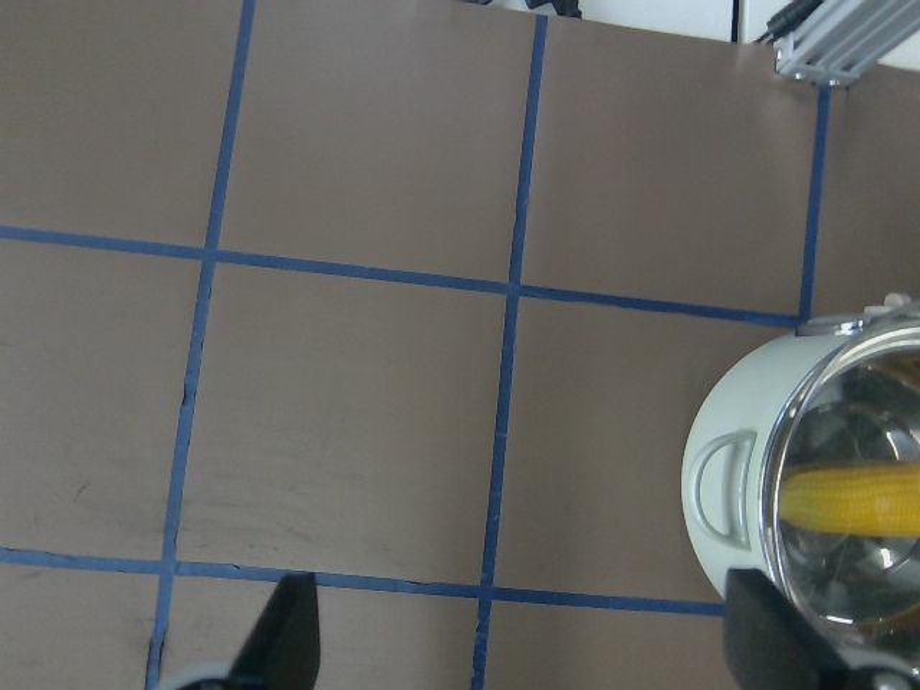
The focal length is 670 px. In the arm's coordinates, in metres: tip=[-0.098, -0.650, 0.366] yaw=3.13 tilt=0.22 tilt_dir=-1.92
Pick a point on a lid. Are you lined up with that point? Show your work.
Lid: pixel (841, 467)
Spot straight below the gripper: (447, 467)
Offset right in the picture: about 0.276 m
Offset up in the picture: about 0.000 m
Picture right, in the arm's axes = (cos(yaw), sin(yaw)) = (cos(3.13), sin(3.13)) = (-1.000, 0.012)
Picture up, in the arm's axes = (-sin(yaw), cos(yaw)) = (-0.012, -1.000)
Move = offset right * picture right + offset up * picture up = 0.276 * (-1.000, 0.012) + 0.000 * (-0.012, -1.000) = (-0.276, 0.003) m
Goal = tip + move = (-0.098, -0.650) + (-0.276, 0.003) = (-0.374, -0.647) m
Length of the move = sqrt((-0.276)^2 + 0.003^2) = 0.276 m
Lined up (within 0.02 m)? 0.276 >= 0.02, so no
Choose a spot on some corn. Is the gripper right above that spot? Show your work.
Corn: pixel (867, 499)
Spot straight below the gripper: (447, 467)
Offset right in the picture: about 0.278 m
Offset up in the picture: about -0.019 m
Picture right, in the arm's axes = (cos(yaw), sin(yaw)) = (cos(3.13), sin(3.13)) = (-1.000, 0.012)
Picture up, in the arm's axes = (-sin(yaw), cos(yaw)) = (-0.012, -1.000)
Move = offset right * picture right + offset up * picture up = 0.278 * (-1.000, 0.012) + (-0.019) * (-0.012, -1.000) = (-0.278, 0.022) m
Goal = tip + move = (-0.098, -0.650) + (-0.278, 0.022) = (-0.376, -0.628) m
Length of the move = sqrt((-0.278)^2 + 0.022^2) = 0.279 m
Lined up (within 0.02 m)? 0.279 >= 0.02, so no
